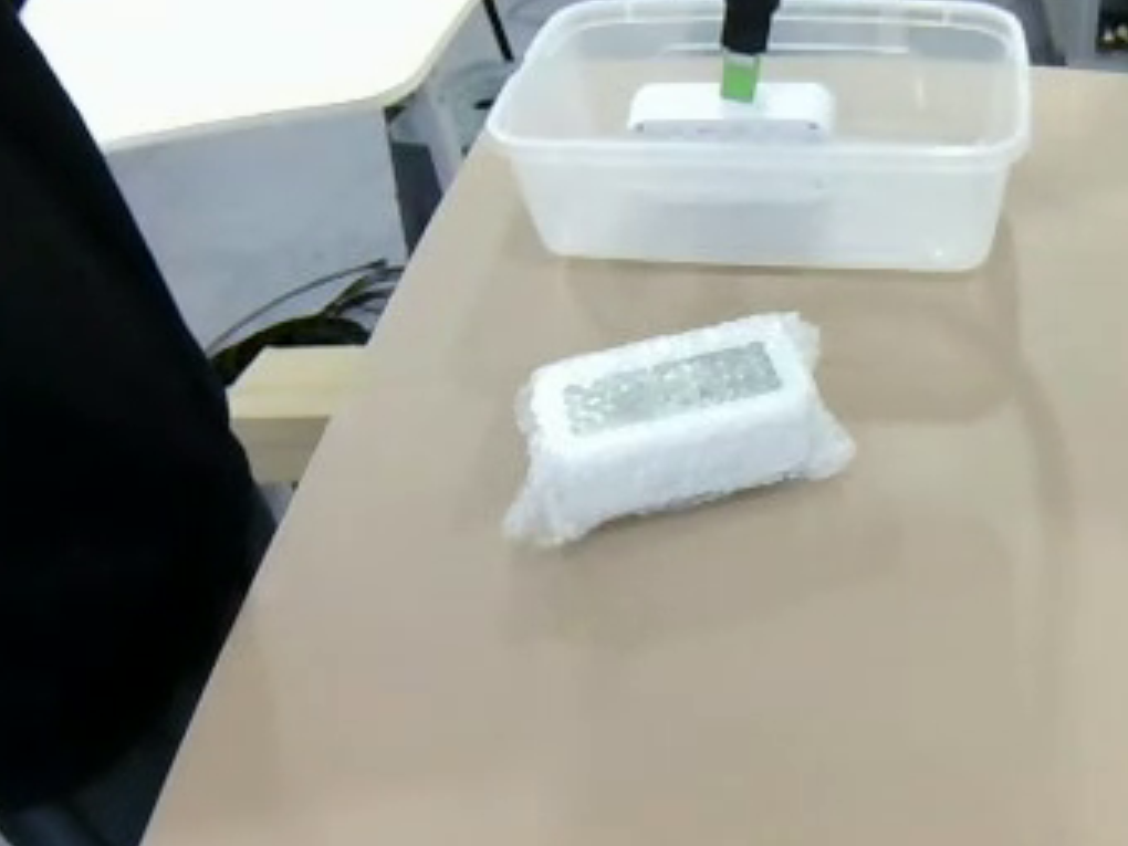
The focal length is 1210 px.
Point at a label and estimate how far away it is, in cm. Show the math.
Position in the image: (671, 389)
Endpoints: (565, 413), (771, 363)
Span in pixels = sqrt((771 - 565)^2 + (413 - 363)^2) = 212 px
Physical span: about 10.8 cm
Distance = focal length * physical span / span in pixels = 1210 * 10.8 / 212 = 61.6 cm
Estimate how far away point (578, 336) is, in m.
0.722
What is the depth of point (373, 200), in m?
2.483
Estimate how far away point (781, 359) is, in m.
0.612
